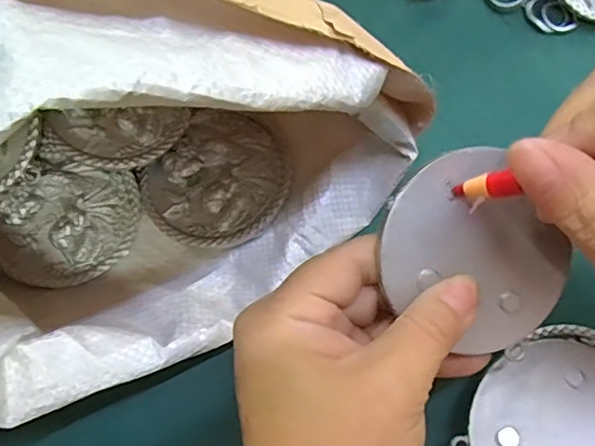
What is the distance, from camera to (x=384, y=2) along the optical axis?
1.069 ft

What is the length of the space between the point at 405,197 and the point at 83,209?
0.510 feet

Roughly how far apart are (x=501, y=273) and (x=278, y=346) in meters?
0.09

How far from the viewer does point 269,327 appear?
18.7cm

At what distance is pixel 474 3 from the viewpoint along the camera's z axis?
320 millimetres

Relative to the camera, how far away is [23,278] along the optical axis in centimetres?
26.9

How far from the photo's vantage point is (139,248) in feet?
0.91

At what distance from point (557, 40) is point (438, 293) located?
186 mm

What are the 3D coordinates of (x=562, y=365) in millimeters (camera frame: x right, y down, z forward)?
(109, 59, 236)

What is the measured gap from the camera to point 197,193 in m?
0.28

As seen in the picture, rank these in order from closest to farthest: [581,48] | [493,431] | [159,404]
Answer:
[493,431] < [159,404] < [581,48]

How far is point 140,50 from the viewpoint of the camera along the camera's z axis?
0.448 ft

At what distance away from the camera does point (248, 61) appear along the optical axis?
0.16 meters

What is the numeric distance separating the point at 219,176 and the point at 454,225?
11.9 centimetres

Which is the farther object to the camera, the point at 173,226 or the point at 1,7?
the point at 173,226

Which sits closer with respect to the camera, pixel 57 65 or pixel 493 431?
pixel 57 65

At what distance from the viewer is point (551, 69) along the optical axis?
1.001 feet

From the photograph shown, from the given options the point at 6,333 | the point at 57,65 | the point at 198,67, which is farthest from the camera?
the point at 6,333

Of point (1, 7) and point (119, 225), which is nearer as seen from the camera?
point (1, 7)

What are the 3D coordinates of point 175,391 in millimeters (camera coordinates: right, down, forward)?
(-57, 79, 270)

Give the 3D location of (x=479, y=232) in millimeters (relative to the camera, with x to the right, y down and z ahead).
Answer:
(66, 4, 210)

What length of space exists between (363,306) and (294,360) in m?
0.04

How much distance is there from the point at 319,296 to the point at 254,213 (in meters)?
0.09
